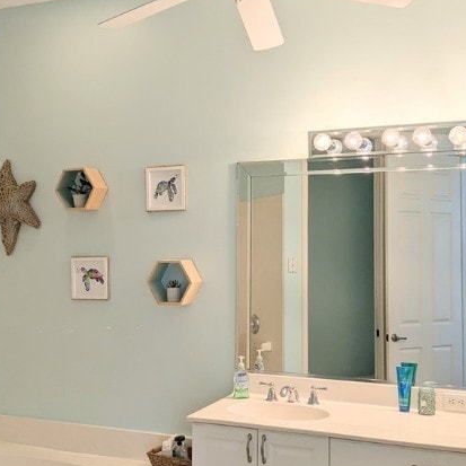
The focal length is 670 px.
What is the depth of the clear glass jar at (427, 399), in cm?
273.0
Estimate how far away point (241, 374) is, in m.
3.029
